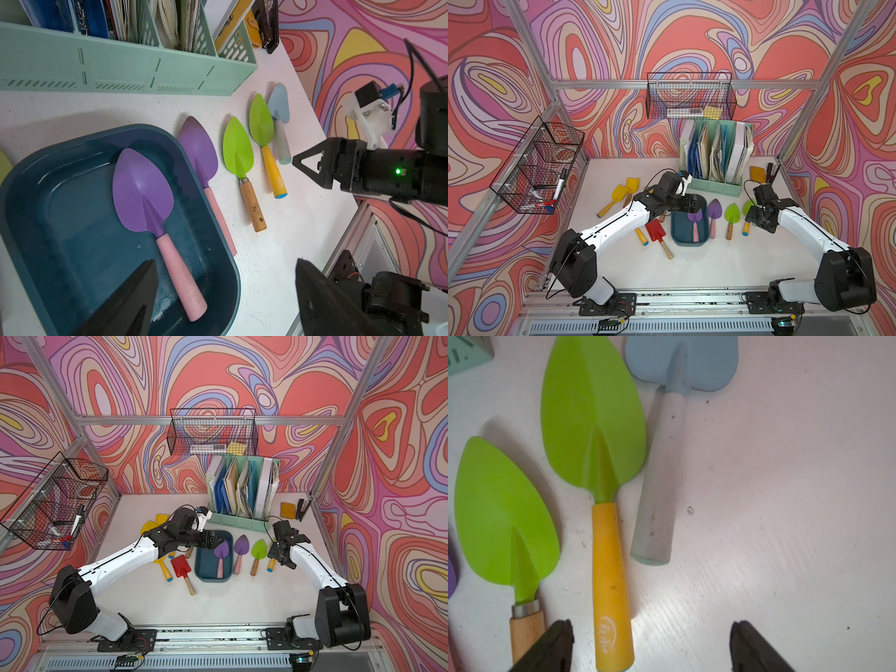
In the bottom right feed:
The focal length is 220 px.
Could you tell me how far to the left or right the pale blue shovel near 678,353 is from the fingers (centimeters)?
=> right: 1.4
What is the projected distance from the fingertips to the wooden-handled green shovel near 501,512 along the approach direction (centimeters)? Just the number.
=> 8.6
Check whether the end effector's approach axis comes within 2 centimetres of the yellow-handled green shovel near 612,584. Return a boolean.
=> false
